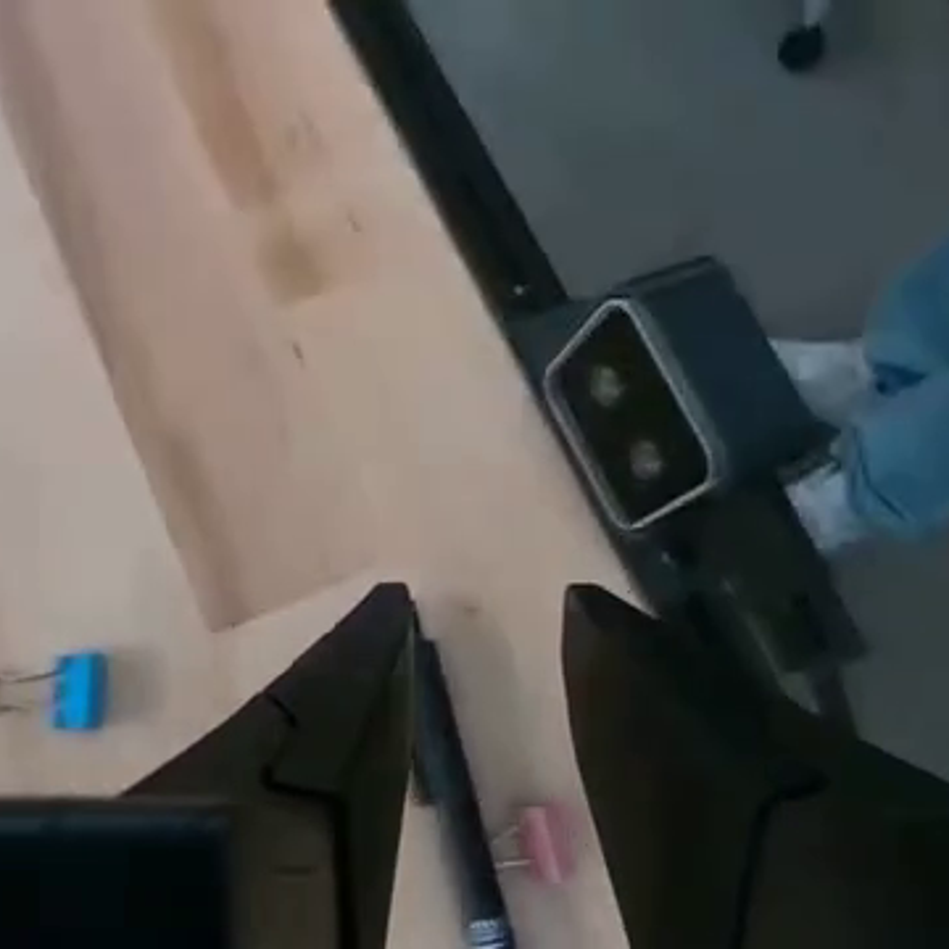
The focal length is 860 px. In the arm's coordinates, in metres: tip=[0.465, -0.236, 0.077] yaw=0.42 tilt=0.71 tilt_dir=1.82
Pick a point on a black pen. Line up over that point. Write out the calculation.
Black pen: at (438, 755)
Going straight down, the gripper lands at: (418, 698)
Offset right in the picture ≈ 0.004 m
Offset up in the picture ≈ -0.011 m
Picture right, in the arm's axes = (cos(yaw), sin(yaw)) = (cos(0.42), sin(0.42)) = (0.913, 0.408)
Picture up, in the arm's axes = (-sin(yaw), cos(yaw)) = (-0.408, 0.913)
Move = offset right × picture right + offset up × picture up = 0.004 × (0.913, 0.408) + (-0.011) × (-0.408, 0.913) = (0.008, -0.008) m
New position = tip + move = (0.465, -0.236) + (0.008, -0.008) = (0.473, -0.244) m
Length of the move = √(0.008² + (-0.008)²) = 0.011 m
Already lined up (within 0.02 m)? 0.011 < 0.02, so yes
